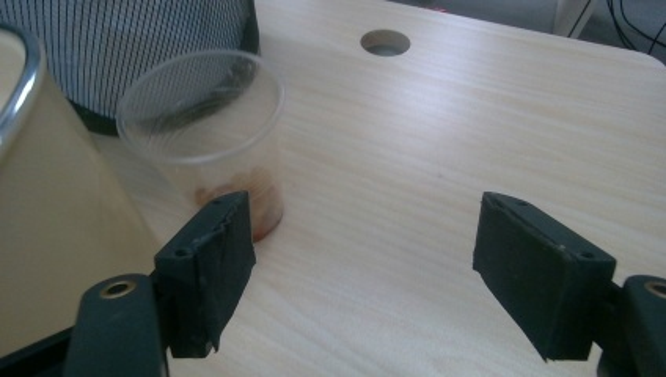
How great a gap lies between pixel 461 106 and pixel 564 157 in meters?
0.084

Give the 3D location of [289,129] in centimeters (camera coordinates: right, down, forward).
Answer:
(-3.3, -4.6, 26.6)

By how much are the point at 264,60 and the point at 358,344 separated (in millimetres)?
261

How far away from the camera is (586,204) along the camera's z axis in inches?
8.74

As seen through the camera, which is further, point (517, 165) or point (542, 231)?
point (517, 165)

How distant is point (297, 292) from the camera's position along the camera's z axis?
0.628 ft

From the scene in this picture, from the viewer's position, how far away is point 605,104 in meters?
0.279

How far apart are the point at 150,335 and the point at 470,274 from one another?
182 millimetres

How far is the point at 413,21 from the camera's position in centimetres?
35.9

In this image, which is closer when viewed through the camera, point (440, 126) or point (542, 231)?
point (542, 231)

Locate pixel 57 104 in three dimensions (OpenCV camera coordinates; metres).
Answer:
(-0.091, -0.028, 0.112)

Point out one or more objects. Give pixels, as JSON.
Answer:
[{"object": "clear plastic cup", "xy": [206, 134]}]

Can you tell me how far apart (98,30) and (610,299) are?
256mm

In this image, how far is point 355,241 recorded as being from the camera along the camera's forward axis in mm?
209

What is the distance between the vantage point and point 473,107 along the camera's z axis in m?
0.278

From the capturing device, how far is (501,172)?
23.9 cm

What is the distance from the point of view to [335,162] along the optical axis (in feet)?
0.806

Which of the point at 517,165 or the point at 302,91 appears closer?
the point at 517,165
